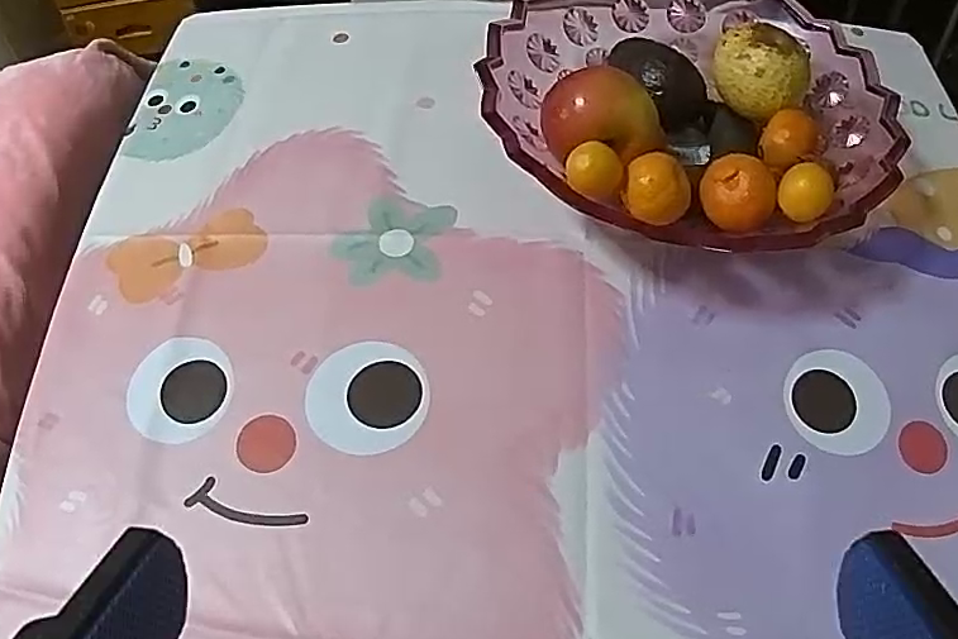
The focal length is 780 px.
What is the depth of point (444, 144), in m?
0.519
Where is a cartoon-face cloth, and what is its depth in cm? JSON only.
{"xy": [382, 371], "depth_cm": 42.4}
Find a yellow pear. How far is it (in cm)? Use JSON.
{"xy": [758, 67], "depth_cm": 46.0}
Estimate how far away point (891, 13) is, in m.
0.848
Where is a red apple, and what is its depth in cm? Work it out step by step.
Position in the image: (594, 111)
Edge pixels: (539, 117), (653, 104)
Apparent size = √((653 − 539)² + (117 − 104)²) = 115 px
Physical size ≈ 6.5 cm
Depth = focal length × physical size / apparent size = 780 × 6.5 / 115 = 44.1 cm
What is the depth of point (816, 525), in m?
0.371
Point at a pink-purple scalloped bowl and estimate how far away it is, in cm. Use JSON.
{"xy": [870, 111], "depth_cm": 46.1}
